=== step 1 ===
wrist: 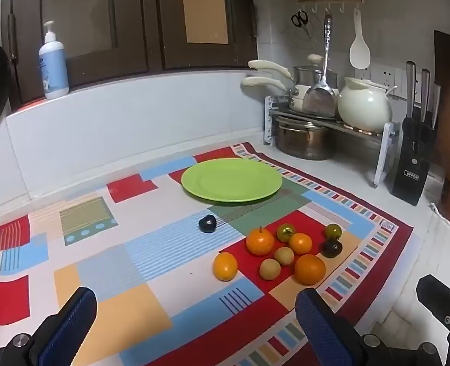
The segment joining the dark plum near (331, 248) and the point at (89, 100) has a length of 55 cm.
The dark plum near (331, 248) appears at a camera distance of 32 cm.
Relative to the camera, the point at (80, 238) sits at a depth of 37 cm.
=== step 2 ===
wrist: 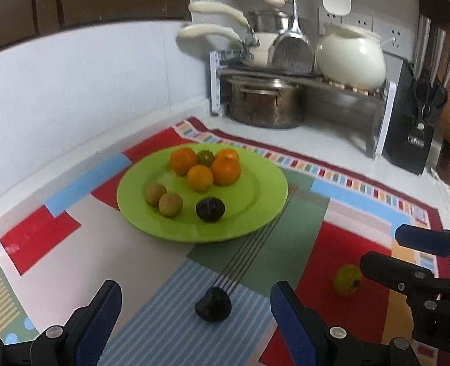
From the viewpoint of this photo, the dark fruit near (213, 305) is 16 cm away.
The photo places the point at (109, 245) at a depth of 24 cm.
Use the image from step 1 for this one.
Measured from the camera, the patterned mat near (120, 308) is 24 cm away.
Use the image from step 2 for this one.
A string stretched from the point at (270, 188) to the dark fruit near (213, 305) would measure 18 cm.
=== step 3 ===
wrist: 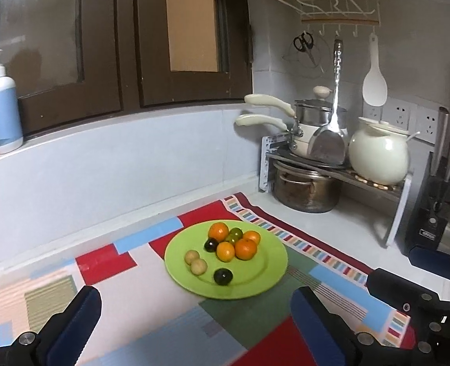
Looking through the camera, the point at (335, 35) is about 51 cm away.
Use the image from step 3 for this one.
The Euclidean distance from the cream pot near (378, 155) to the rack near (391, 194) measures 8 cm.
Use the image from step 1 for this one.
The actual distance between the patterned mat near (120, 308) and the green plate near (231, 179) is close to 37 cm.
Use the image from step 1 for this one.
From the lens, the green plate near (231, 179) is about 55 cm away.
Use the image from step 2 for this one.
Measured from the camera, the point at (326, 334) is 7 cm away.
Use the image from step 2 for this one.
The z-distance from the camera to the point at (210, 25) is 42 cm.
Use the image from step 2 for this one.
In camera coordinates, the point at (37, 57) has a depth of 22 cm.
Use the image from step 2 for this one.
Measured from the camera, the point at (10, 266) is 19 cm away.
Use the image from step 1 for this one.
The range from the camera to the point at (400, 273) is 28 cm.
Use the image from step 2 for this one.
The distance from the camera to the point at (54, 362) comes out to 4 cm.
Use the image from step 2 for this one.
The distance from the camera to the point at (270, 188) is 31 cm.
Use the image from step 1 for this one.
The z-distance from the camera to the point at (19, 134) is 37 cm.
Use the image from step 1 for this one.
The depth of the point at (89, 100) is 45 cm.
